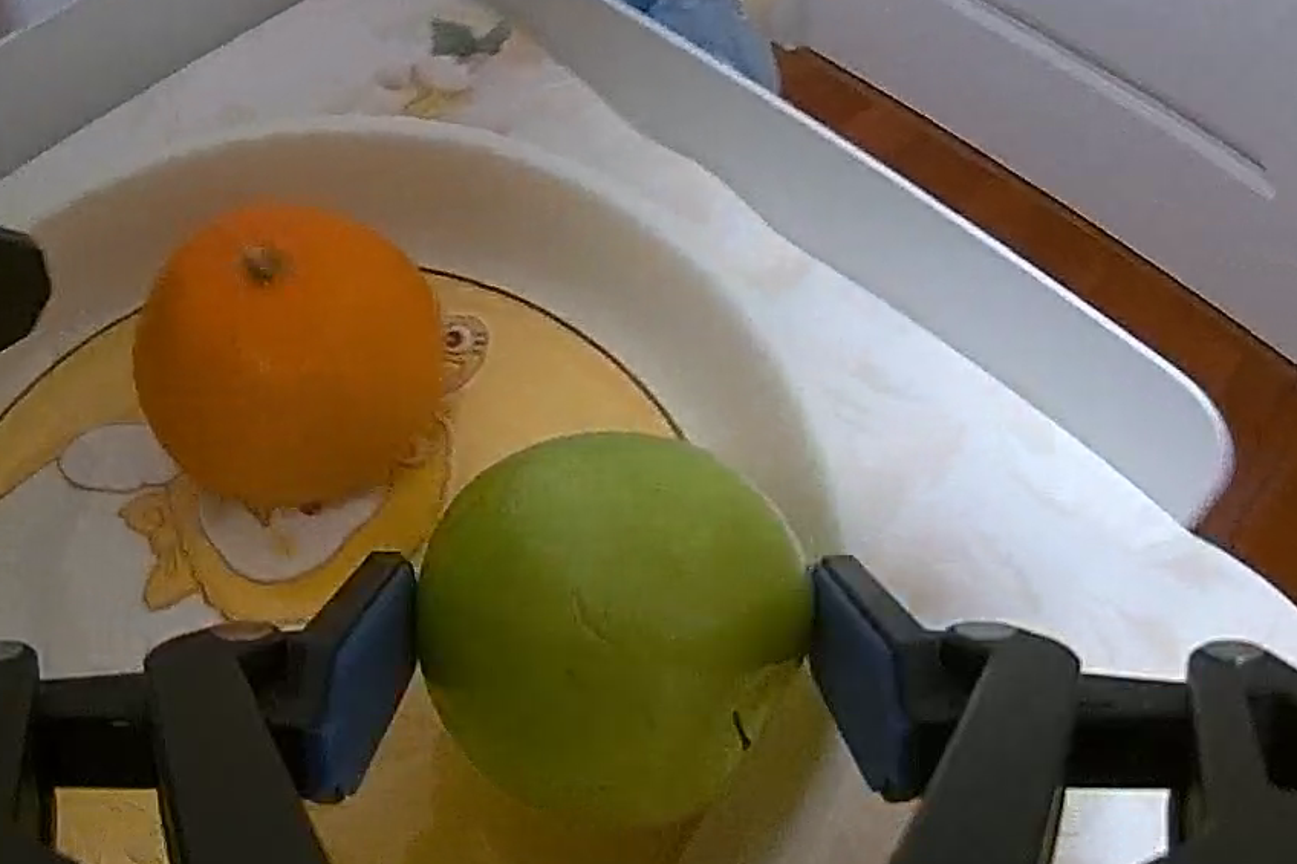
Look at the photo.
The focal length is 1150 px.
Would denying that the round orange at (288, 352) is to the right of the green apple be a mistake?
no
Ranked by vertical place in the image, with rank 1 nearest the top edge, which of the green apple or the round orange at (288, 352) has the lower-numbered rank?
the round orange
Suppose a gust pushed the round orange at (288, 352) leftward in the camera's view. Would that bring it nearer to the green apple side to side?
no
